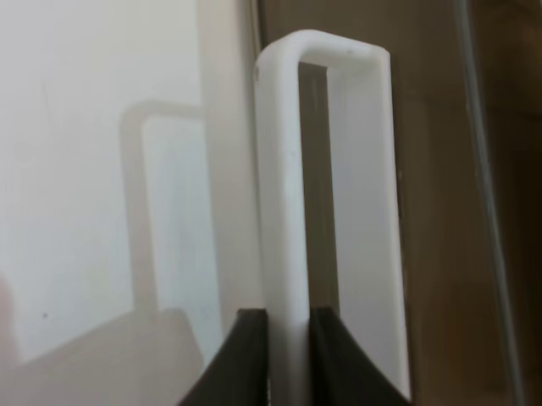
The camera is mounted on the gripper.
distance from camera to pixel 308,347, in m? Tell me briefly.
Approximately 0.106 m.
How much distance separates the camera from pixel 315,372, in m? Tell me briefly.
Close to 0.102 m.
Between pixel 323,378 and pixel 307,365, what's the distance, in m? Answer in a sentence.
I'd say 0.014 m.
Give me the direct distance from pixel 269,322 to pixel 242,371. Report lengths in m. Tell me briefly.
~0.022 m
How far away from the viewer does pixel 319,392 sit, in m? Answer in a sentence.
The depth is 0.098 m.
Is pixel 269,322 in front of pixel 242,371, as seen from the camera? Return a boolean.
False
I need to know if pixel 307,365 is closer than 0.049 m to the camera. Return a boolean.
False
